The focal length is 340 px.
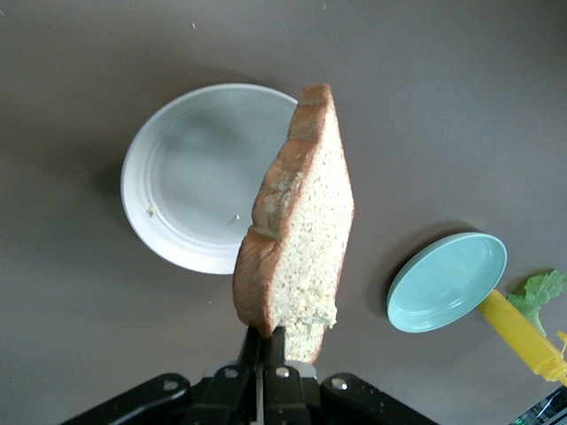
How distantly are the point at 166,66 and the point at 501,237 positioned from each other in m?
0.511

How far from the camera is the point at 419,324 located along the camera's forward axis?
1.809 feet

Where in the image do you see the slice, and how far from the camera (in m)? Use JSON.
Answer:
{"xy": [300, 228], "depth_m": 0.152}

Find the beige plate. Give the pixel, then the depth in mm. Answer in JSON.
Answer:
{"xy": [177, 187], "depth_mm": 316}

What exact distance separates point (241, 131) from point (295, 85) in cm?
6.2

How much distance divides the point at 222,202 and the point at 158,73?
128mm

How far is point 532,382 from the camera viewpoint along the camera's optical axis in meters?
0.955

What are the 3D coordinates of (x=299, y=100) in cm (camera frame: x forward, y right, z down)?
(17.5, 0.7, -5.9)

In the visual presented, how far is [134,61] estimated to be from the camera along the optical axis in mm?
257

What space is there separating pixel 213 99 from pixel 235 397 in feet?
0.784

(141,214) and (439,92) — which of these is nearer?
(141,214)

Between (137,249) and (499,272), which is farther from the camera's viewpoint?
(499,272)

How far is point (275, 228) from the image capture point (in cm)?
14.5

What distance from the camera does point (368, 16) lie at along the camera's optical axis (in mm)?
286

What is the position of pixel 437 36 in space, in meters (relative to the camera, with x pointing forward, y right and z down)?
(0.313, 0.138, -0.165)

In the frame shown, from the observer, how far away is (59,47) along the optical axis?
0.240 m

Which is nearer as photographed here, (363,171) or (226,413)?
(226,413)

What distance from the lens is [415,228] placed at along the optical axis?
45.2 cm

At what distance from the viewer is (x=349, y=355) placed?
588 mm
